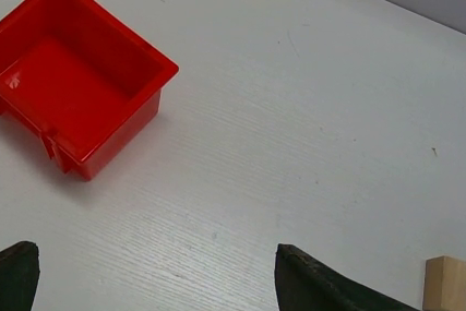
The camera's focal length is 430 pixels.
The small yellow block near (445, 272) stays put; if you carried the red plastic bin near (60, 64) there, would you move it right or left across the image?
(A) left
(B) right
B
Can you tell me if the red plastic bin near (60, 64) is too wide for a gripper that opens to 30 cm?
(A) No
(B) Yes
A
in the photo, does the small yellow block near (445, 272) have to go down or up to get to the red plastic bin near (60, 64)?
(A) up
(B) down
A
